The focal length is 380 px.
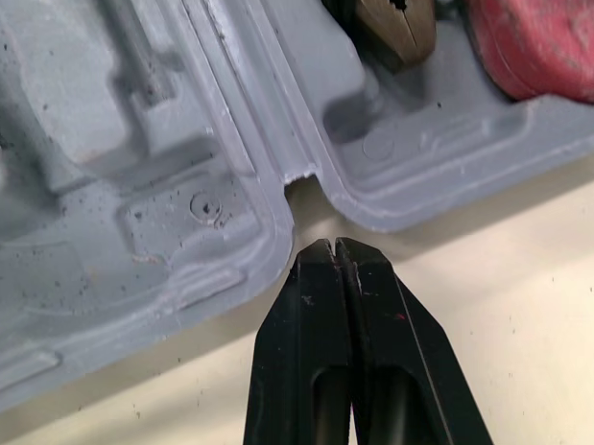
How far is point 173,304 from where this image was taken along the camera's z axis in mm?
82

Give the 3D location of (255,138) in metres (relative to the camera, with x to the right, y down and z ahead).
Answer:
(-0.009, -0.019, 0.085)

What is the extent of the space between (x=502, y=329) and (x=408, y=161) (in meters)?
0.05

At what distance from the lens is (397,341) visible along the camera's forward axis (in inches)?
2.41

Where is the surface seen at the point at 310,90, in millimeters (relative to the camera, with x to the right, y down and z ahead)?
(3, -31, 88)

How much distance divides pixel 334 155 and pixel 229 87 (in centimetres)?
2.9

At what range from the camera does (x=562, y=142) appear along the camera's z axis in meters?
0.09

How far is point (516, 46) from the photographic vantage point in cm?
8.5

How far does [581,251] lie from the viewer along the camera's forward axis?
102 millimetres

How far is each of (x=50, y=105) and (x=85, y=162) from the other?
16mm

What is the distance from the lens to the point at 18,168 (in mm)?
86

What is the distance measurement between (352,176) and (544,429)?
3.50 inches

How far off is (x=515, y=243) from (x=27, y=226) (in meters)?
0.13

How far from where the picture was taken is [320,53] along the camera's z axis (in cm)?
8.8

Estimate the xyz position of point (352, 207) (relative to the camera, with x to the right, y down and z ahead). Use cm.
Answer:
(1.2, -0.3, 8.2)

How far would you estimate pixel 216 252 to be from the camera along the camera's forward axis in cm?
8.7

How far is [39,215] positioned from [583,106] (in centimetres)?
13.3

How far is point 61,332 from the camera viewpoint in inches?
3.39
